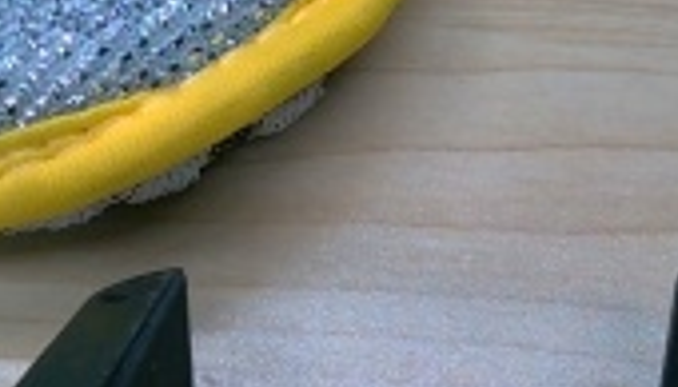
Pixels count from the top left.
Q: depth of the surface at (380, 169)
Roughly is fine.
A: Depth: 13 cm.
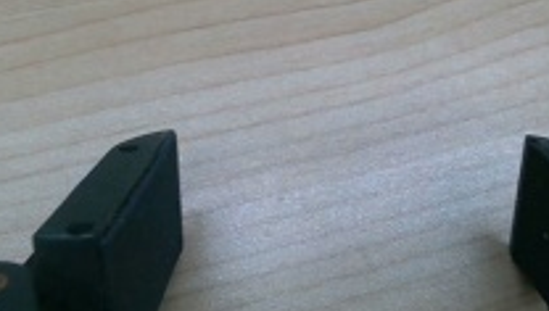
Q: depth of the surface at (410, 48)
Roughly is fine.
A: Depth: 13 cm.
